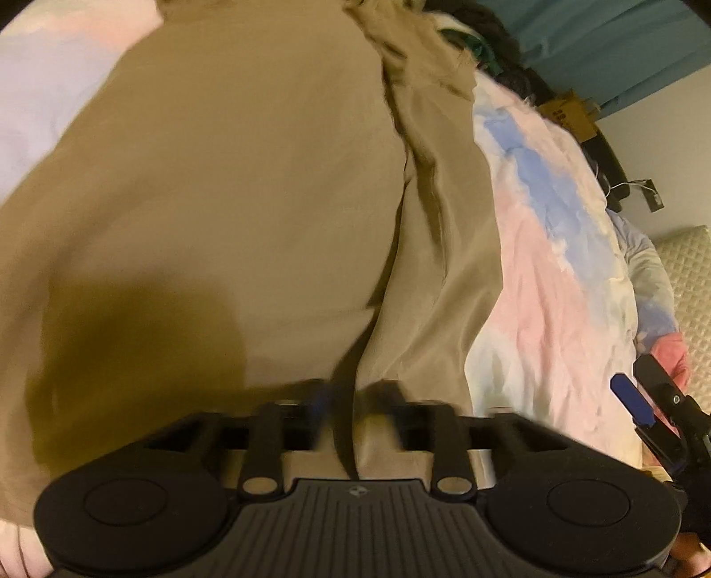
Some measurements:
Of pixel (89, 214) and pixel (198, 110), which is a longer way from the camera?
pixel (198, 110)
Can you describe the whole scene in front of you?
I'm looking at a large piece of tan fabric, with some folds along one side, spread over pastel bedding in pink, blue and white. My black gripper is at the bottom of the view, and the camera is tilted. Blue-green fabric hangs at the top right, near a pale wall and a cluster of dark items.
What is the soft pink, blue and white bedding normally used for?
Covering a bed for sleeping.
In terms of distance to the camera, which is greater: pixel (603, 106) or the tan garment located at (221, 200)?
pixel (603, 106)
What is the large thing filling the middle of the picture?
It is a large piece of tan cloth with a folded, wrinkled part on its right.
